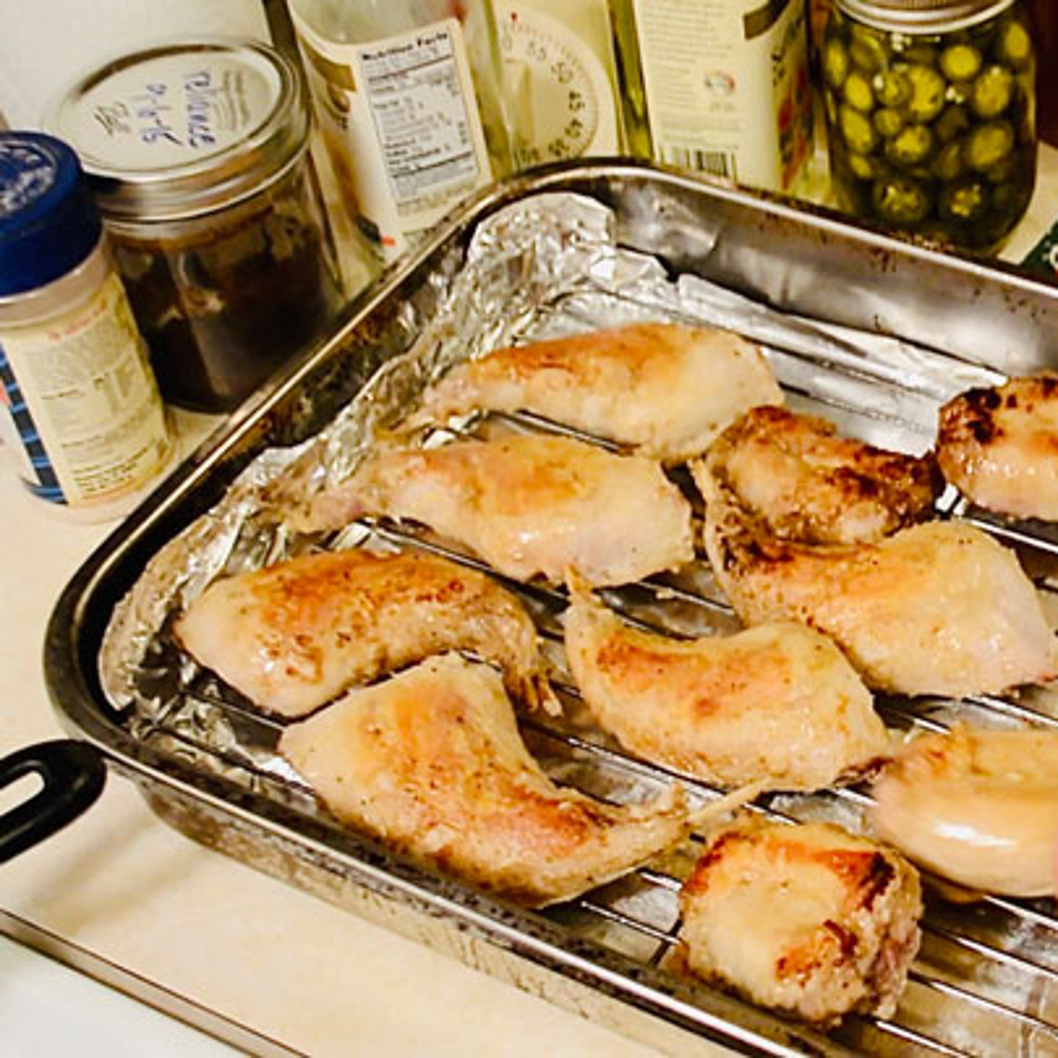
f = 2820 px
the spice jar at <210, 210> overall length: 129 millimetres
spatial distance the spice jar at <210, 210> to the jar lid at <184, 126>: 43 millimetres
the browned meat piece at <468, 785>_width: 62 millimetres
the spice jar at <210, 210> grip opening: 76 millimetres
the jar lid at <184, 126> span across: 85 millimetres
